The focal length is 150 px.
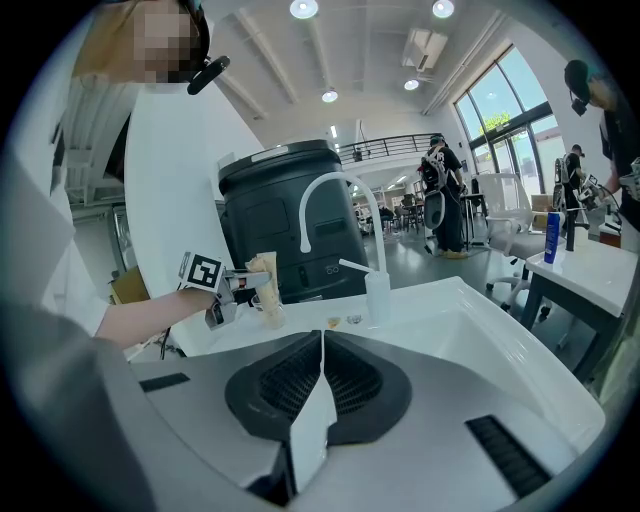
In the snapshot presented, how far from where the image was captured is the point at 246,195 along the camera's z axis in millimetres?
510

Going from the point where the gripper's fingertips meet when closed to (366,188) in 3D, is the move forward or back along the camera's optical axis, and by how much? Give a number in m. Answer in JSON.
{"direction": "forward", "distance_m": 0.172}

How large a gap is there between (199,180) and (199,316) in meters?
0.445

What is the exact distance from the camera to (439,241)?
67.81 inches

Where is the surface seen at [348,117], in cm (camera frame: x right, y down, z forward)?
(88.2, -482.3, 405.0)

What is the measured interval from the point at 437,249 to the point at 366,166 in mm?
4127

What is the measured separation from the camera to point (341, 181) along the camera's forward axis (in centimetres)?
57.5

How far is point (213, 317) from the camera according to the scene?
254 mm

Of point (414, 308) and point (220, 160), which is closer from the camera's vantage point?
point (414, 308)

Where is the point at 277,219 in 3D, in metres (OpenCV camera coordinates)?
(-0.167, -0.141, 0.534)

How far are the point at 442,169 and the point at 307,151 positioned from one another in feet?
5.446

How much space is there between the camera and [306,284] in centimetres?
59.6

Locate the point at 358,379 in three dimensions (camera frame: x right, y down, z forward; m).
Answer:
(0.019, 0.064, 0.066)

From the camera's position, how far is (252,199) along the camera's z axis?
0.514m

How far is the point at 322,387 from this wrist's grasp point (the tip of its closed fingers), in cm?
21.3

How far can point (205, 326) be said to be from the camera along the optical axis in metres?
0.362

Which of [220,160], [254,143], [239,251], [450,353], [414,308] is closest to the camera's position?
[450,353]

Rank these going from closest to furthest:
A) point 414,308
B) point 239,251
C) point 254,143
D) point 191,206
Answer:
1. point 414,308
2. point 191,206
3. point 239,251
4. point 254,143

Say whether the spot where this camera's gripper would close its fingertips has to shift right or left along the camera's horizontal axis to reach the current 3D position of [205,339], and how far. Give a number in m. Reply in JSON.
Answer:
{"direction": "left", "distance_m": 0.341}

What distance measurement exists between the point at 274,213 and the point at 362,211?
4610 mm

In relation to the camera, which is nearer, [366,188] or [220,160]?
[366,188]

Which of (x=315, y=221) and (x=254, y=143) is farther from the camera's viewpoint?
(x=254, y=143)

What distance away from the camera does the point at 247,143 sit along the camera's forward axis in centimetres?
207.6

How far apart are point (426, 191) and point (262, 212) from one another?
6.329ft

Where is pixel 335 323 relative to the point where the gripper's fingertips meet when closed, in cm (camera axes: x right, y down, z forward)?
(4.0, 11.7, 26.5)

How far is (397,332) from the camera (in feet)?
0.954

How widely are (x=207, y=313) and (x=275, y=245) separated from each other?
0.346 m
